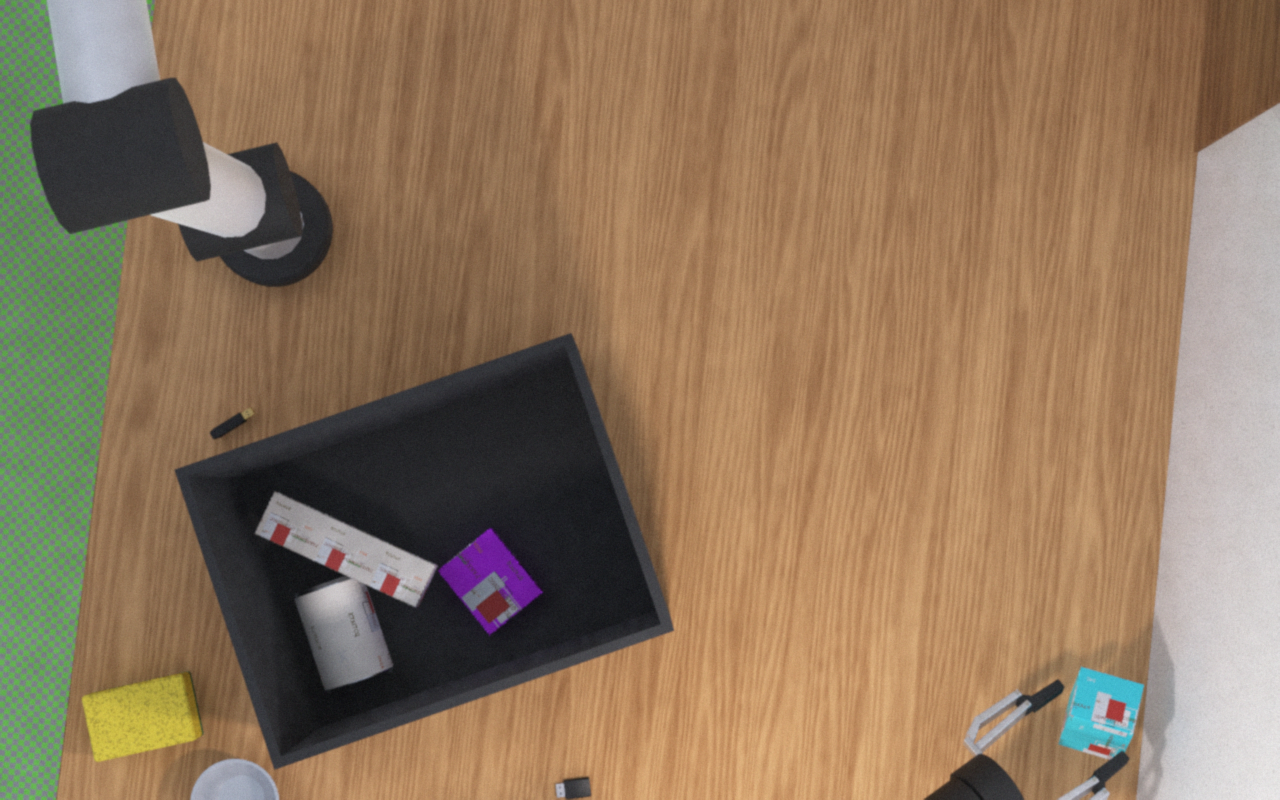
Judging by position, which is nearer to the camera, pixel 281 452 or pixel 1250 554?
pixel 1250 554

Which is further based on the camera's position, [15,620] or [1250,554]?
[15,620]

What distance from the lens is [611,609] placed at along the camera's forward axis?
1.969 m

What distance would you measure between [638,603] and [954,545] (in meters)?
0.343

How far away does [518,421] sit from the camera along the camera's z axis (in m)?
1.979

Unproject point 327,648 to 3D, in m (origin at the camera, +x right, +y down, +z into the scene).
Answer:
(-0.321, 0.255, 1.896)

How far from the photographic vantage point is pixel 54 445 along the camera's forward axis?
2585mm

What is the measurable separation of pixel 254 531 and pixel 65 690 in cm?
75.9

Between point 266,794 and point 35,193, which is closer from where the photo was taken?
point 266,794

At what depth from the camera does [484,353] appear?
1.985 m

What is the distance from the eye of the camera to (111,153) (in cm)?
132.6

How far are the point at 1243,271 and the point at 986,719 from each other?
51.0cm

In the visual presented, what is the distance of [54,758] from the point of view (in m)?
2.563

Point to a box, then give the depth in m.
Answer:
[1101,714], 1.829 m

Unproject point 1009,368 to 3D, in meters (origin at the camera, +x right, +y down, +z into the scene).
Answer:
(0.397, -0.034, 1.985)

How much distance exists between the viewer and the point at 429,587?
1970 mm

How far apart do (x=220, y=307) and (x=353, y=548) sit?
315mm

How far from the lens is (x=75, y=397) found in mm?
2588
